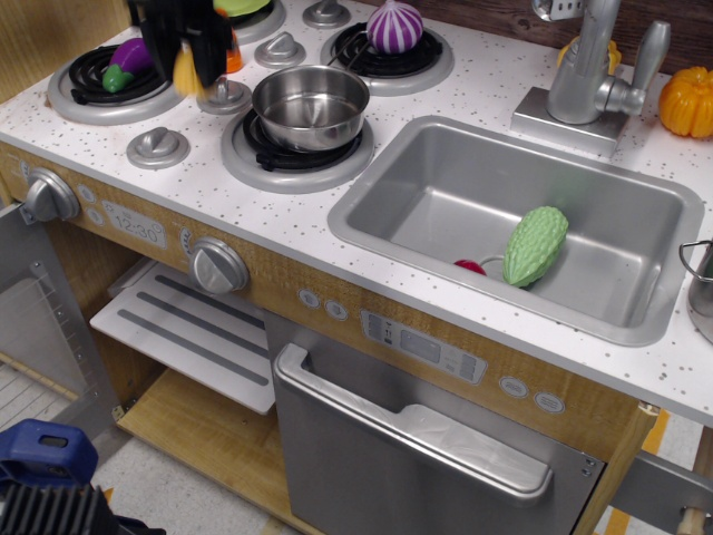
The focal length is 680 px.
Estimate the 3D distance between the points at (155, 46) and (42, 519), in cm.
44.4
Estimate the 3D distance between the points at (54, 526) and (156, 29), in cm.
44.9
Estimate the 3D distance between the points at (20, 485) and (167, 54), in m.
0.411
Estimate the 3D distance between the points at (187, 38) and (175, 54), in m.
0.040
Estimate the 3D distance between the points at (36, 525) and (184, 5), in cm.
42.8
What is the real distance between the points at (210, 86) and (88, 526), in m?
0.434
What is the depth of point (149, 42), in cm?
56.6
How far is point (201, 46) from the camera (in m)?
0.543
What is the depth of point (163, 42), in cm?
57.2
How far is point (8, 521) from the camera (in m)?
0.217
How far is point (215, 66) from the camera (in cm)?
57.8
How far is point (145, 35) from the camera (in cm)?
56.1
